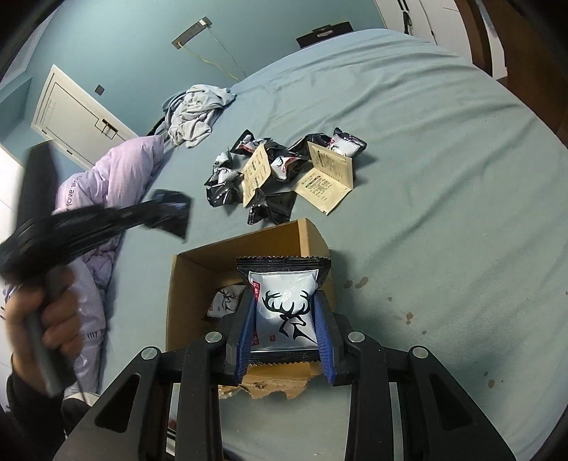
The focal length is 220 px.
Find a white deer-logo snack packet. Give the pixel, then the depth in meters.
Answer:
(284, 304), 0.104 meters

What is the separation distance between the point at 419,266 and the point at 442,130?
0.207m

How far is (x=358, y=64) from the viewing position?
0.384m

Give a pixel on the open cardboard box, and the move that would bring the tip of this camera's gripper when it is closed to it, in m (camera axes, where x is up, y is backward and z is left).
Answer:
(187, 283), offset (-0.017, -0.122, 0.121)

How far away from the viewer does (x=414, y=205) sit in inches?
8.22

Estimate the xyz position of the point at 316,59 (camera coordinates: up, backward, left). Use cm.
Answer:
(56.9, -50.3, -10.1)

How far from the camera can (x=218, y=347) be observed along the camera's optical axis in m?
0.070

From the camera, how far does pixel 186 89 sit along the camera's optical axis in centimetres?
135.0

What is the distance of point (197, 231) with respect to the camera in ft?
1.253

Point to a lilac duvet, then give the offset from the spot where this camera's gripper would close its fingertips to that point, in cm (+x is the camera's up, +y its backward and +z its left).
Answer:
[116,178], offset (25.0, -43.2, 56.9)

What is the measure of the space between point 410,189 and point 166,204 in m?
0.267

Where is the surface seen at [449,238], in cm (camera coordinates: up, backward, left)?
(0.3, -17.6, -16.9)

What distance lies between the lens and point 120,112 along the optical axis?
4.402 feet

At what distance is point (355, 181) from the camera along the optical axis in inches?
10.30

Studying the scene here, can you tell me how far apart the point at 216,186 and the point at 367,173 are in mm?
244

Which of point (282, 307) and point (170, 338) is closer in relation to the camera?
point (282, 307)

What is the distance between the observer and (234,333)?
7.7cm

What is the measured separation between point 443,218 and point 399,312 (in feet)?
0.358

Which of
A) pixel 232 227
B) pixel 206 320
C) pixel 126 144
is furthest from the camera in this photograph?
pixel 126 144

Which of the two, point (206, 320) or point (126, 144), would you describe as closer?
point (206, 320)
